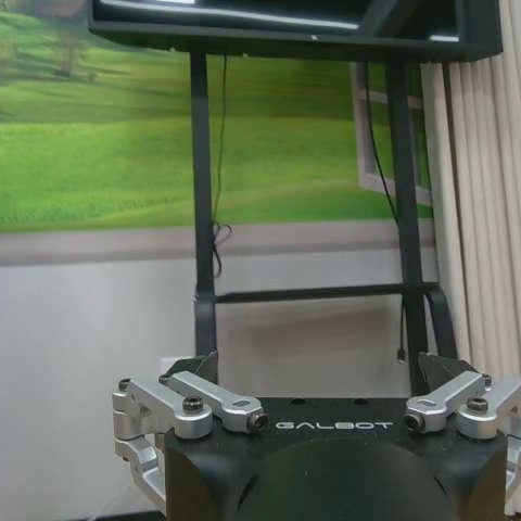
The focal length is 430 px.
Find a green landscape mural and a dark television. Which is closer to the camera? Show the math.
Green landscape mural: at (73, 119), depth ≈ 110.5 cm
Dark television: at (339, 29), depth ≈ 97.1 cm
Compare the depths: 97.1 < 110.5
Closer to the camera: dark television
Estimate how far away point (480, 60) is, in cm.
112.6
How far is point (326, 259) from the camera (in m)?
1.161
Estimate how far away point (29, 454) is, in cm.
102.7
